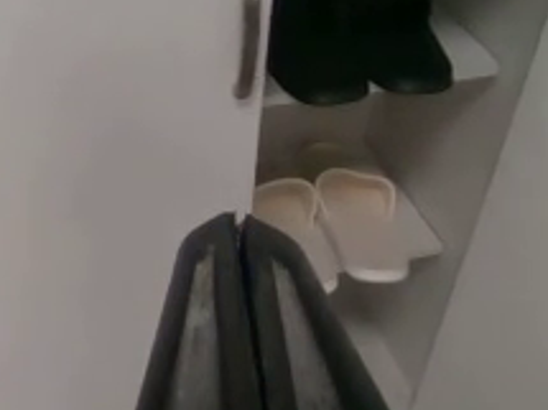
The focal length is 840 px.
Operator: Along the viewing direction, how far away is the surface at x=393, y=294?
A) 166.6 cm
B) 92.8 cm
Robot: B) 92.8 cm
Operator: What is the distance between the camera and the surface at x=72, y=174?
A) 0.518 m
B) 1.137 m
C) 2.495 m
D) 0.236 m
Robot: A) 0.518 m
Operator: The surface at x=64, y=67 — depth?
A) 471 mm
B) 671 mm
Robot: A) 471 mm
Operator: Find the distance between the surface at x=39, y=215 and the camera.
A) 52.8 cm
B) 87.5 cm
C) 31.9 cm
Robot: A) 52.8 cm
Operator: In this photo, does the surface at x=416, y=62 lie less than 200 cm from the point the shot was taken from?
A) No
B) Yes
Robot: B) Yes
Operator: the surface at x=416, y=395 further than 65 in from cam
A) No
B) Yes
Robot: A) No
